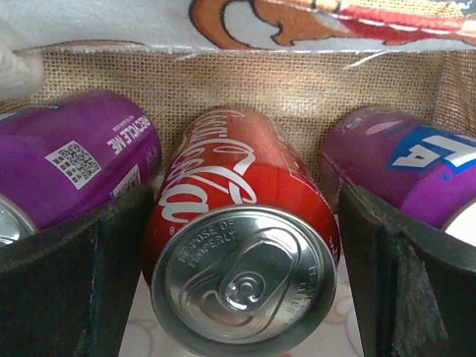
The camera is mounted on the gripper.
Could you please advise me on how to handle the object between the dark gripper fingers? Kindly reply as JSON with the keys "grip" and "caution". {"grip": "hold it firmly but gently around its curved sides", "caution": "avoid squeezing hard, as the thin metal could dent"}
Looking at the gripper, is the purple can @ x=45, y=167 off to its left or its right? Left.
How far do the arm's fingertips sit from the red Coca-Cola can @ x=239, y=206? 4.5 cm.
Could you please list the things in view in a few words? Red can, purple cans, gripper fingers, woven tan material
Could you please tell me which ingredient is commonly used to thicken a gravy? Flour or cornstarch
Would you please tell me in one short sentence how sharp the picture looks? The picture is a little soft and grainy, but the main shapes are clear.
